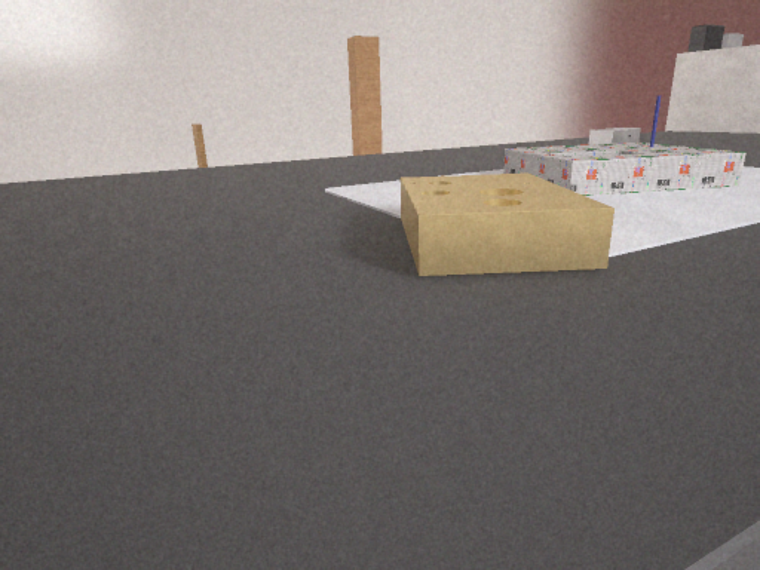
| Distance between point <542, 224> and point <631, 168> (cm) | 31 cm |
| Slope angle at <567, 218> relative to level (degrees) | 90 deg |
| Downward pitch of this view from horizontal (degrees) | 20 deg |
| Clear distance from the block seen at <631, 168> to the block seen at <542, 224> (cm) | 11 cm |
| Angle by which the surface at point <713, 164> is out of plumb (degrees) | 0 deg |
